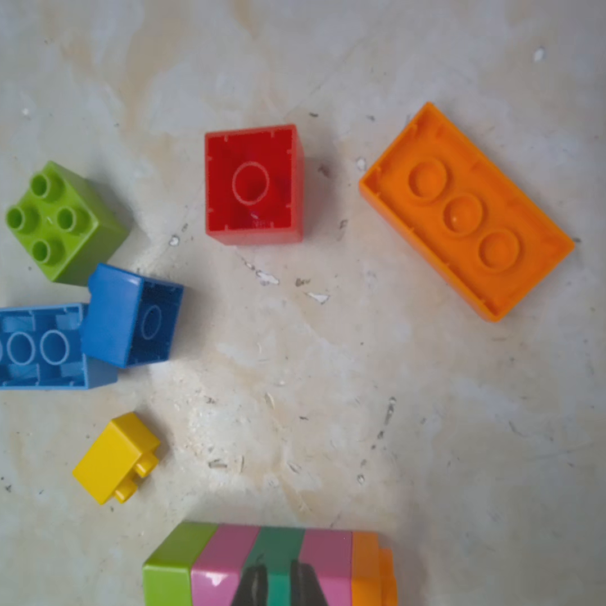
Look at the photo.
Q: Taking the orange top brick near 436,188 as reference, does the yellow brick near 121,455 lie to the right or left of it in the picture?
A: left
Q: With an aperture of 0.97 cm, is the gripper wide enough for the yellow brick near 121,455?
A: No.
